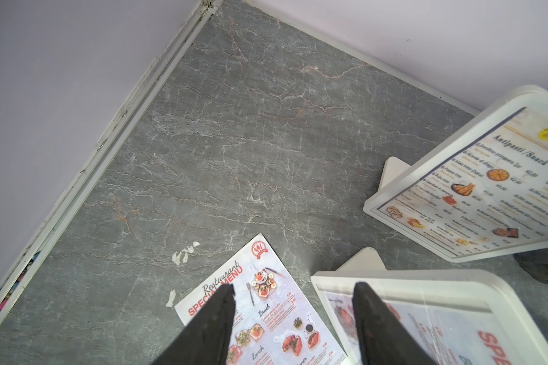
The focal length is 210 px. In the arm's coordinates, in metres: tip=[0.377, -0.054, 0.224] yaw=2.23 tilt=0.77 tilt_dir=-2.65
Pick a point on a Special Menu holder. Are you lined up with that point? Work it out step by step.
Special Menu holder: pixel (486, 199)
Where the gripper would land if lowered straight down: (267, 261)
Error right in the picture ~ 0.229 m
Error up in the picture ~ 0.063 m
Picture right, in the arm's axes = (cos(yaw), sin(yaw)) = (cos(2.23), sin(2.23)) = (-0.612, 0.790)
Picture up, in the arm's axes = (-sin(yaw), cos(yaw)) = (-0.790, -0.612)
Move = error right * picture right + error up * picture up = 0.229 * (-0.612, 0.790) + 0.063 * (-0.790, -0.612) = (-0.190, 0.142) m
Goal = tip + move = (0.377, -0.054) + (-0.190, 0.142) = (0.187, 0.088) m
Distance to move = sqrt((-0.190)**2 + 0.142**2) = 0.237 m
Lined up (within 0.02 m)? 0.237 >= 0.02, so no
